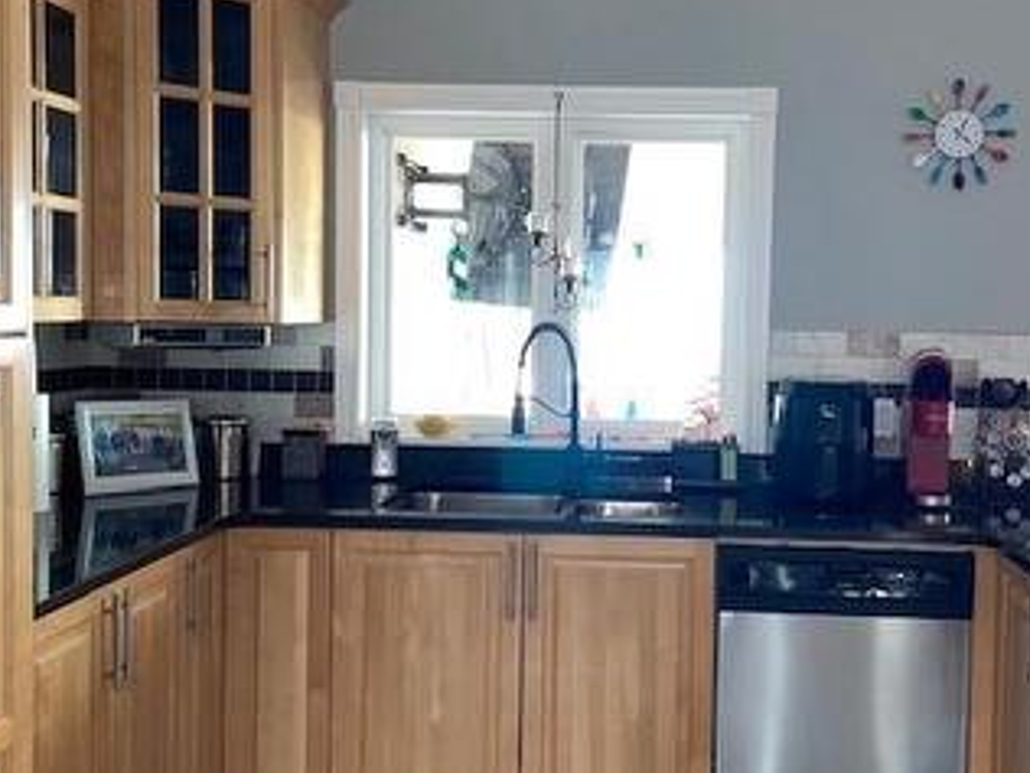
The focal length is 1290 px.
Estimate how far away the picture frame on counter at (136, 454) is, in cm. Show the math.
Opposite edges: (76, 446), (196, 446)
Actual span ≈ 31.9 cm
Apparent span = 196 - 76 = 120 px
Depth = focal length × actual span / apparent span = 1290 × 31.9 / 120 = 342.9 cm
